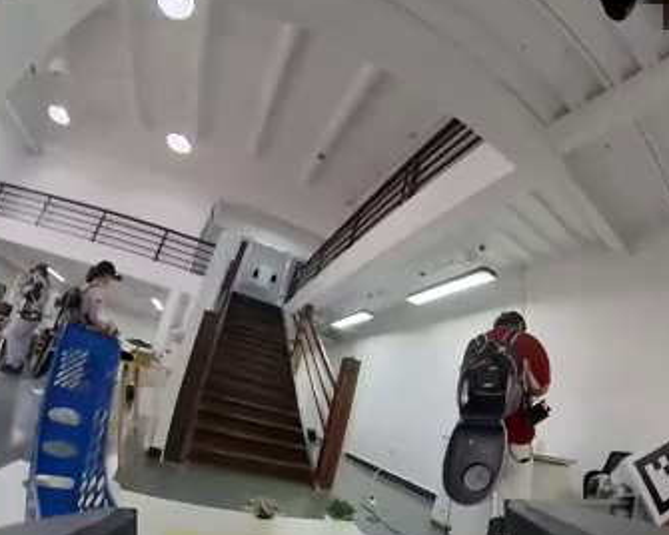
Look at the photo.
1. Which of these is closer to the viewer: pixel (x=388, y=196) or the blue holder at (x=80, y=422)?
Between the blue holder at (x=80, y=422) and pixel (x=388, y=196), the nearer to the camera turns out to be the blue holder at (x=80, y=422).
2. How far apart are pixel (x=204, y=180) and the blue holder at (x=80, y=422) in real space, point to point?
The 3D distance between pixel (x=204, y=180) and the blue holder at (x=80, y=422) comes to 25.8 ft.
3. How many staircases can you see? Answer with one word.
One
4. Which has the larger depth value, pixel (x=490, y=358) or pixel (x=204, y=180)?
Given pixel (x=490, y=358) and pixel (x=204, y=180), the farther one from the lens is pixel (x=204, y=180).
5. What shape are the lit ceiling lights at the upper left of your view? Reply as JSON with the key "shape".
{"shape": "round"}
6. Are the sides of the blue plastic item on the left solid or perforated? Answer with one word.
Perforated
